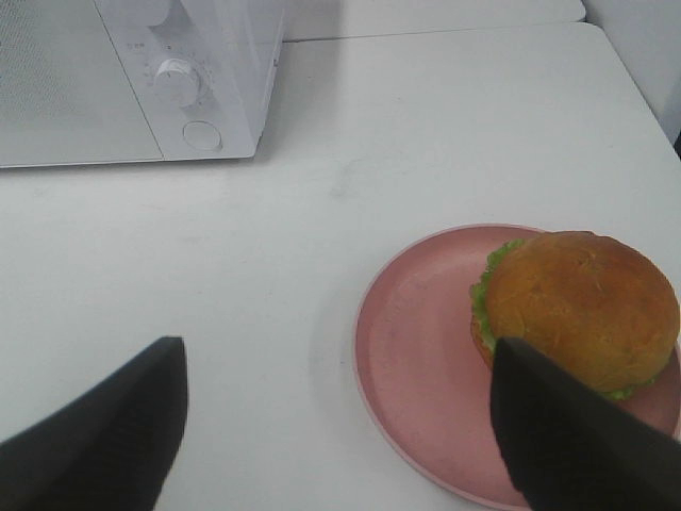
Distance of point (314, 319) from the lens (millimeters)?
416 mm.
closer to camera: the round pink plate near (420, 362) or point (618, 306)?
Point (618, 306).
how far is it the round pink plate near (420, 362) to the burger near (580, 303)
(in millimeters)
128 mm.
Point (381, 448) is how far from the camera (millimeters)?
346 mm.
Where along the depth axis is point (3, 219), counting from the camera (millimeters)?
522 mm.
